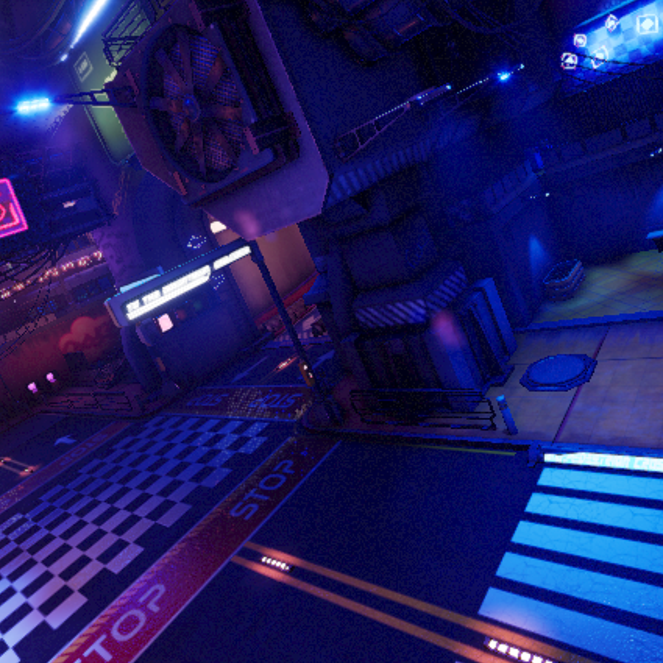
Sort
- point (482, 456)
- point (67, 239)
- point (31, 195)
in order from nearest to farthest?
point (482, 456)
point (31, 195)
point (67, 239)

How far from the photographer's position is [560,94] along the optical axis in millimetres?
24705

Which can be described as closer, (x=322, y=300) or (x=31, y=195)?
(x=322, y=300)

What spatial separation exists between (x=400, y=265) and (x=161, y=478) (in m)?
12.8

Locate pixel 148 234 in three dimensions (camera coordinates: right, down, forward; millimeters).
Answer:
(-10735, -5847, 28915)

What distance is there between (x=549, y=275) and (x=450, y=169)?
593 cm

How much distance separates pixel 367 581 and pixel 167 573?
6.30m

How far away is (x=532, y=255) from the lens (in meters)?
19.8

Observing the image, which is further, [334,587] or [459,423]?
[459,423]

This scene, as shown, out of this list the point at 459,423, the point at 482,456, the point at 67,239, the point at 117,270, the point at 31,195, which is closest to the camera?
the point at 482,456

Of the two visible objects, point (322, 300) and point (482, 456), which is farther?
point (322, 300)

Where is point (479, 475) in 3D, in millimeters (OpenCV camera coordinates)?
(3661, 3430, 12853)

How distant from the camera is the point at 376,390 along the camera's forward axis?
16096 mm

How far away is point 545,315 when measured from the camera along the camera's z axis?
18746 mm

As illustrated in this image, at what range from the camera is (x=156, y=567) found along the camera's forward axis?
15117mm

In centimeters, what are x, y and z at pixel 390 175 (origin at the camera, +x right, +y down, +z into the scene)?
(175, -467, 1425)

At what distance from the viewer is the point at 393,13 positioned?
11.1 m

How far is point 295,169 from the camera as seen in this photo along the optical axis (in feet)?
38.9

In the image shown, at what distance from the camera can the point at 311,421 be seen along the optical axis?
62.4 feet

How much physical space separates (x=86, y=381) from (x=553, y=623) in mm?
44069

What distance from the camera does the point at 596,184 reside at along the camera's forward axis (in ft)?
66.2

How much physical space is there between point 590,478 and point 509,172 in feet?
42.0

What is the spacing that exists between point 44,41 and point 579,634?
112 ft
